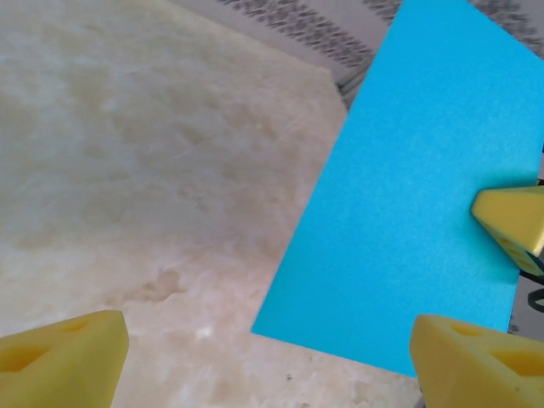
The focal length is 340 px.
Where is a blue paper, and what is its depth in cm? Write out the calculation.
Position in the image: (388, 248)
Edge pixels: (364, 362), (508, 35)
Size in the image = sqrt((508 - 364)^2 + (362 - 35)^2) = 357 px
Actual size: about 18.8 cm
Depth = focal length * actual size / size in the image = 340 * 18.8 / 357 = 17.9 cm
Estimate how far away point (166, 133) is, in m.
0.400
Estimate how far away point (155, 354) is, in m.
0.290
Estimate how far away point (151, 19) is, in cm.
46.7
